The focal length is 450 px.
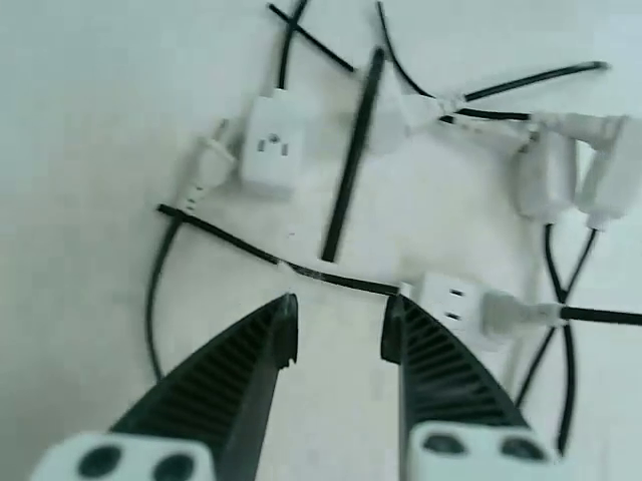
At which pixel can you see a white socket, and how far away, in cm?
(269, 150), 22.2 cm

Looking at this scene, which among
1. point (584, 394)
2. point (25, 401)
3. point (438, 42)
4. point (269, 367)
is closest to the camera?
point (269, 367)

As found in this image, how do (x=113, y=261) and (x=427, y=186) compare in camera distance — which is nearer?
(x=113, y=261)

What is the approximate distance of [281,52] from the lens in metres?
0.257

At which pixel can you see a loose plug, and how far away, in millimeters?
(203,170), 235 millimeters

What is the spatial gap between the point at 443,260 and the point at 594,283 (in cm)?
8.7

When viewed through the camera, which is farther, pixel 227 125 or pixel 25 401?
pixel 227 125

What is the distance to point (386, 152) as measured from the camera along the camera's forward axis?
0.830ft

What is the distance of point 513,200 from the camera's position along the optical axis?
0.846ft

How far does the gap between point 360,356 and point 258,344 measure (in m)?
0.128

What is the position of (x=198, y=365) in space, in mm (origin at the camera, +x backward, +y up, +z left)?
(-98, -27, 29)

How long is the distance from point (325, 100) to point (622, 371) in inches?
8.62

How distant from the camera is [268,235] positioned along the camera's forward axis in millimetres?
233

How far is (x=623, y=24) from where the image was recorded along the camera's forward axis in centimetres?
30.0

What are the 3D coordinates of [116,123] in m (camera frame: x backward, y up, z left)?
(-0.234, 0.060, 0.110)

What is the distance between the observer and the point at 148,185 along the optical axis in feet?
0.751

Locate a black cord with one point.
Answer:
[222,237]

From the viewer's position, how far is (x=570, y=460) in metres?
0.229

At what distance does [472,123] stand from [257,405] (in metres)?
0.216

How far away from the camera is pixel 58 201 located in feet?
0.724
